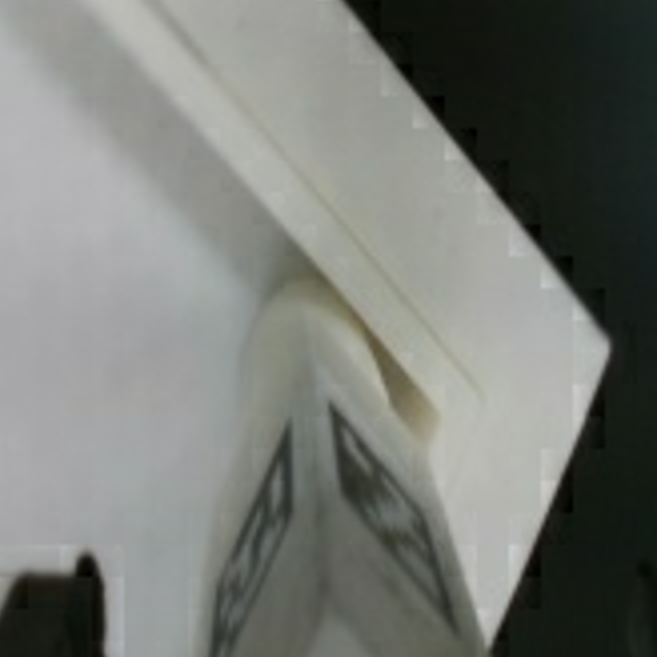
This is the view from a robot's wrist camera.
From the lens, the spot at pixel x=106, y=378 is about fifteen centimetres away.
In camera coordinates, the spot at pixel x=238, y=154 has a depth of twelve centimetres.
The picture puts the spot at pixel x=282, y=142 at a depth of twelve centimetres.
From where the picture was taken, the spot at pixel x=598, y=450 is about seventeen centimetres away.
